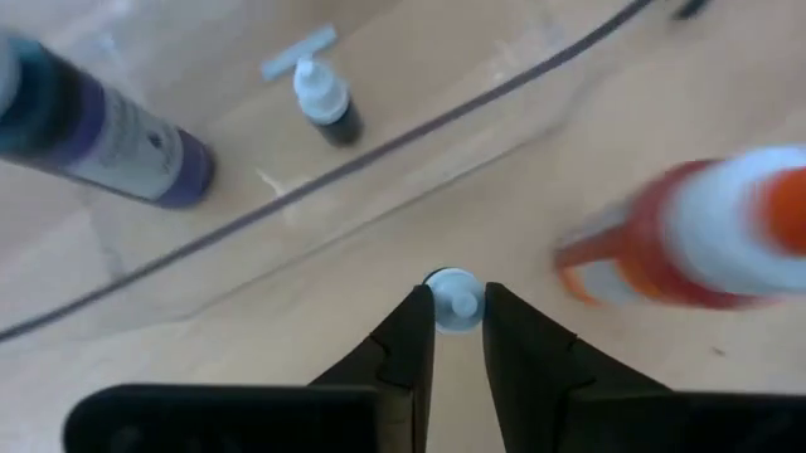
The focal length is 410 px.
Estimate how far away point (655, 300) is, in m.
0.105
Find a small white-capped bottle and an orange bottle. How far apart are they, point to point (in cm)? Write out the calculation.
Small white-capped bottle: at (452, 302), depth ≈ 10.0 cm
Orange bottle: at (705, 246), depth ≈ 7.9 cm
Difference in the image plane ≈ 5.0 cm
Depth difference = 10.0 − 7.9 = 2.1 cm
Distance = √(difference in the image plane² + depth difference²) = √(5.0² + 2.1²) = 5.4 cm
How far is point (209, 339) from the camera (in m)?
0.175
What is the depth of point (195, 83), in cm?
19.6
